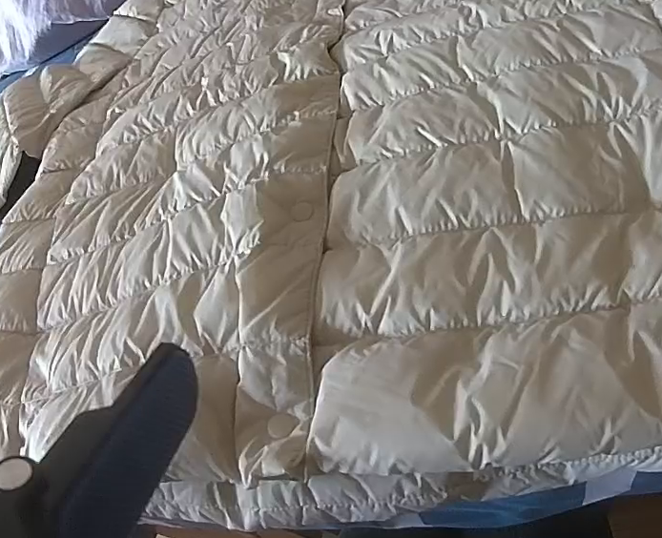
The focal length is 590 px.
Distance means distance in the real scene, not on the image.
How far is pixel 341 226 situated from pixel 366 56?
0.433 feet

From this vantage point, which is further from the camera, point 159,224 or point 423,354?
point 159,224

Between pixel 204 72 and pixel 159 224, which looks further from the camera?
pixel 204 72

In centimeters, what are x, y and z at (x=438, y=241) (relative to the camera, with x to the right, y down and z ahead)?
(4.3, -1.1, 23.0)

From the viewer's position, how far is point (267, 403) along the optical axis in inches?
8.77

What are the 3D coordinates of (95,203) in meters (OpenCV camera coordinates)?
(-0.153, -0.037, 0.356)

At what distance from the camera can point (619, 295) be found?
0.190 meters

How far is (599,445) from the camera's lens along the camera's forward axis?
16.8cm

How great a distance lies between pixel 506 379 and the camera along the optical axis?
0.187m

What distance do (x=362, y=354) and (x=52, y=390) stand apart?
0.178 m

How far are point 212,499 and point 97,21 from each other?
24.33 inches

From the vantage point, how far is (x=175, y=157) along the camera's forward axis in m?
0.345

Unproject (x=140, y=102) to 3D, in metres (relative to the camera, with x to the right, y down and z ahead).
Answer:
(-0.148, -0.120, 0.414)

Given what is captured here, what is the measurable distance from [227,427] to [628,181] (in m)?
0.191

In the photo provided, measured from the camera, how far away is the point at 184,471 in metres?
0.225

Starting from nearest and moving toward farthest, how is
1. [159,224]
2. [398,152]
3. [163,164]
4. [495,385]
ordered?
[495,385]
[398,152]
[159,224]
[163,164]

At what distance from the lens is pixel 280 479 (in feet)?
0.687

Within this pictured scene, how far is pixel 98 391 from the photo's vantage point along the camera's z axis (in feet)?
0.835

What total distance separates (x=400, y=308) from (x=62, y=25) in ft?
2.053

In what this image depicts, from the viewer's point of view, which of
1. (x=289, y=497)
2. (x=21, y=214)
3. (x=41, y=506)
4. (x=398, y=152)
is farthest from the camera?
(x=21, y=214)

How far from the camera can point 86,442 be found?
8.4 cm

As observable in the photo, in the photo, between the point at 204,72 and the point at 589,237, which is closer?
the point at 589,237

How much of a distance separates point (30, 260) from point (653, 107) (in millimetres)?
376
